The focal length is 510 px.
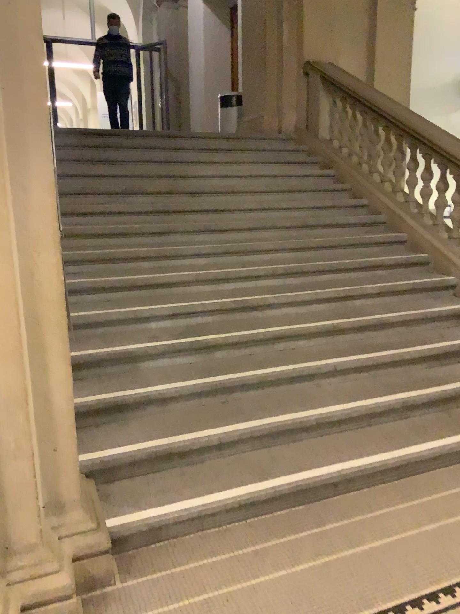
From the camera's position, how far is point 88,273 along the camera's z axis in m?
3.65

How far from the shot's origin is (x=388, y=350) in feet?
11.4

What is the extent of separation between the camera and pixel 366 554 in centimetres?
218

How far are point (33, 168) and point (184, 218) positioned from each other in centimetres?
283

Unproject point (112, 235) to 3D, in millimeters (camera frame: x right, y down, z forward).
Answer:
(-934, -523, 4086)

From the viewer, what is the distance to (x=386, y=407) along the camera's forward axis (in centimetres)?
307

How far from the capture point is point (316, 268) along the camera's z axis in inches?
165

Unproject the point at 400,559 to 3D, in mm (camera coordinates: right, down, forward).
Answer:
(721, 1088, 2145)

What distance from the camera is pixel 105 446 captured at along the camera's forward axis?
8.24 feet

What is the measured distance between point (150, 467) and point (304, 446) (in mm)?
823

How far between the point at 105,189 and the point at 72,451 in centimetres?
302

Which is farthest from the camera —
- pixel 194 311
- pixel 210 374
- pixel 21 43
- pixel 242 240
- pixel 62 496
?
pixel 242 240

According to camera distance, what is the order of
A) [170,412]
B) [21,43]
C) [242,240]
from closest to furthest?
[21,43]
[170,412]
[242,240]

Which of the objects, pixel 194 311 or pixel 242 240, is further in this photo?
pixel 242 240

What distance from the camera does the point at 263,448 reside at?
8.90 feet

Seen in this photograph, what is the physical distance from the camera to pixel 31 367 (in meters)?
1.77

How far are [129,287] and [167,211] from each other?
117 cm

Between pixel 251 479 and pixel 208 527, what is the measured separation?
0.30m

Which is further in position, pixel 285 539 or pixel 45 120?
pixel 285 539

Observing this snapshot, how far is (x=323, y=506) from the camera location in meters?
2.52

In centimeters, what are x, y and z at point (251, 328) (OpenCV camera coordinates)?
(15, 19, 344)

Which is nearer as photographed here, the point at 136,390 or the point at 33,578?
the point at 33,578

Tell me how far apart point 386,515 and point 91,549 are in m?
1.36
